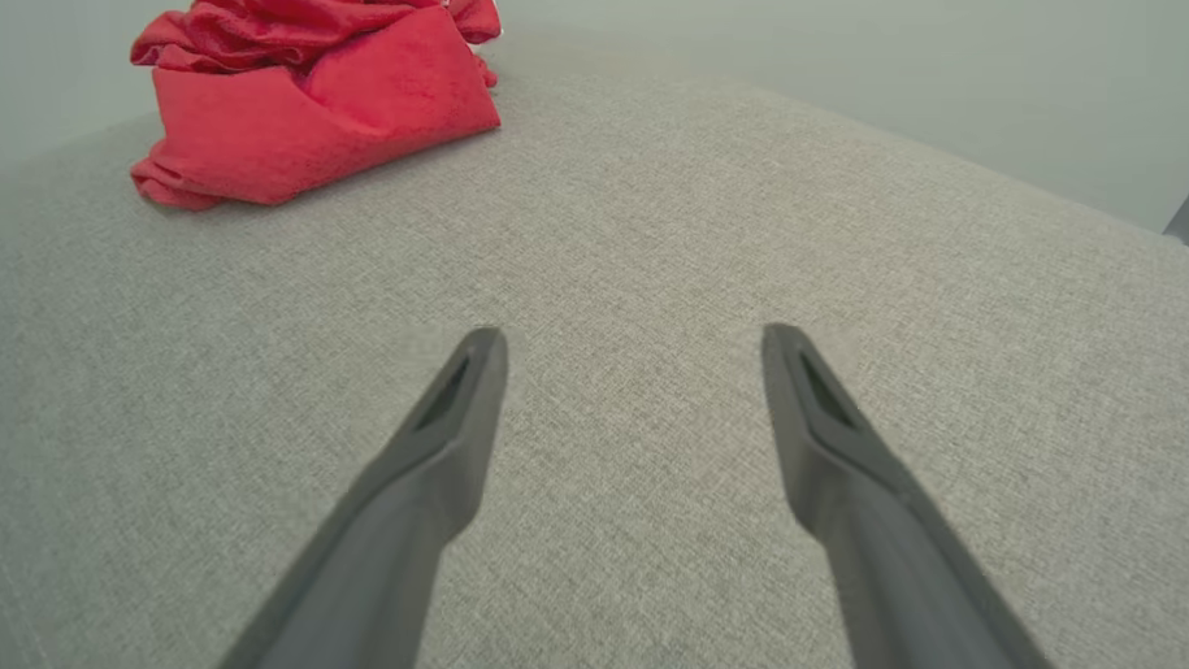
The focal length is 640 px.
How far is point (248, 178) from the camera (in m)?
0.295
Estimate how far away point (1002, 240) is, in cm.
30.9
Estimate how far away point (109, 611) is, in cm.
18.9
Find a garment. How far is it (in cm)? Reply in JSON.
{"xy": [324, 73], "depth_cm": 31.9}
